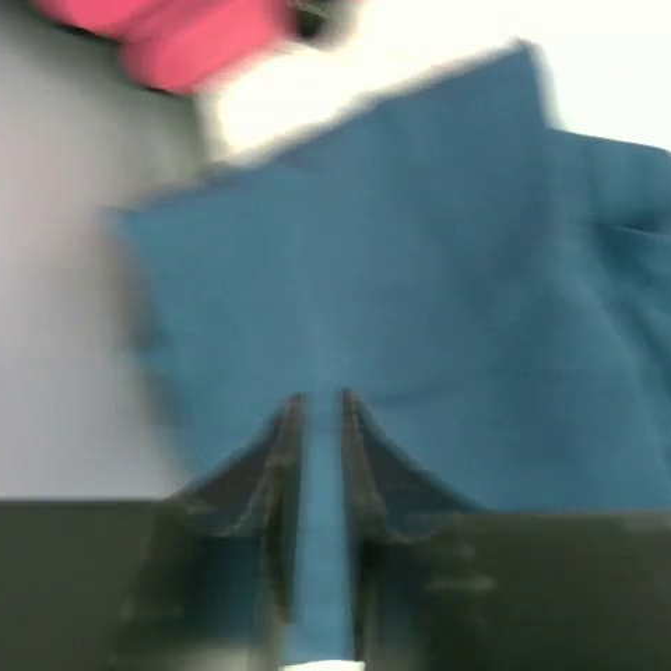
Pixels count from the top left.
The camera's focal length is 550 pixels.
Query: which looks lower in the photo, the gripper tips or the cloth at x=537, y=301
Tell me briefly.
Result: The gripper tips are lower in the photo.
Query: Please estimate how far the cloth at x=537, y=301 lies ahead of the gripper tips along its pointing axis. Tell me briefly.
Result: About 2.5 in.
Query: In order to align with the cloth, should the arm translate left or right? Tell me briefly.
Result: From what I can see, right.
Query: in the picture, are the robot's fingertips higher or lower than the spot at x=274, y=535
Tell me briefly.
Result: The robot's fingertips are higher in the picture.
